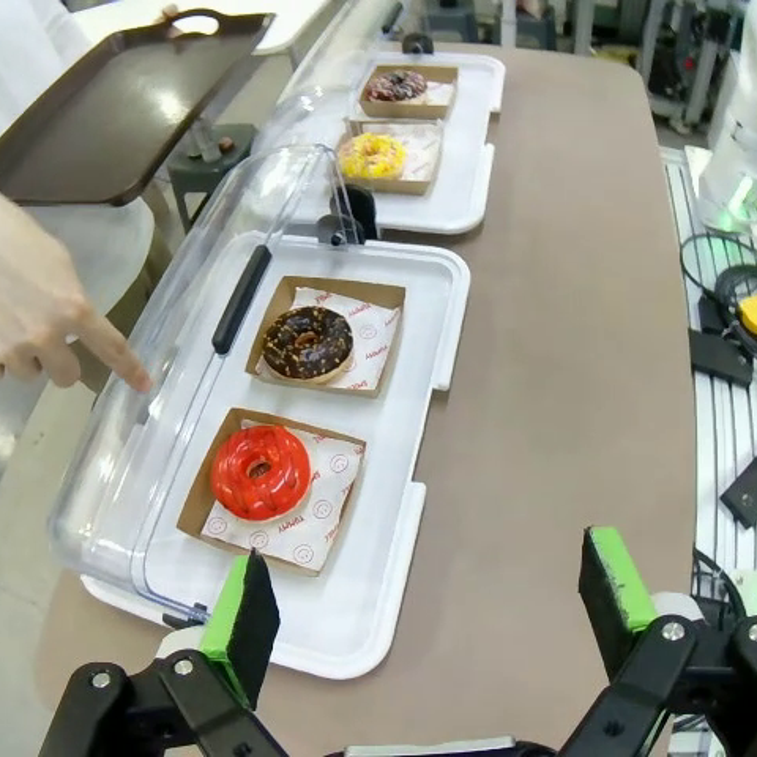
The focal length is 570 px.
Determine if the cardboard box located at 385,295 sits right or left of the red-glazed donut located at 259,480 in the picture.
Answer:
right
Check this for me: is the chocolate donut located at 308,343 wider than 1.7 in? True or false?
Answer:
True.
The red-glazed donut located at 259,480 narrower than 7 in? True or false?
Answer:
True.
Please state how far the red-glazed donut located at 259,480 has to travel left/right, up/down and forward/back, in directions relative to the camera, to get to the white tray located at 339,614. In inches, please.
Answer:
right 2.9, then down 4.3, then back 1.6
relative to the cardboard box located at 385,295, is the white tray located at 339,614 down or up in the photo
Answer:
down
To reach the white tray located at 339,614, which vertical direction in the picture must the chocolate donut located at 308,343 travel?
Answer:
down
